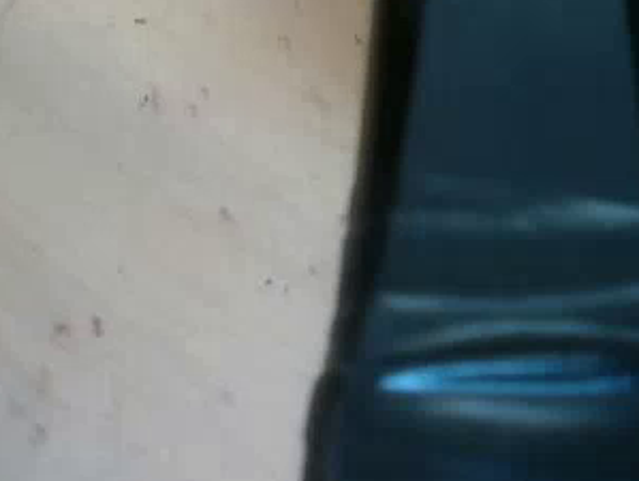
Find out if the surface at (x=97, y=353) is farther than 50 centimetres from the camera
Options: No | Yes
No
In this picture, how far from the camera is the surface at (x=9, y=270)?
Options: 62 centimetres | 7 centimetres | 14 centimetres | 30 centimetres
30 centimetres
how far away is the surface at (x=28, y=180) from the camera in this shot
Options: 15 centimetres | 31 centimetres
31 centimetres
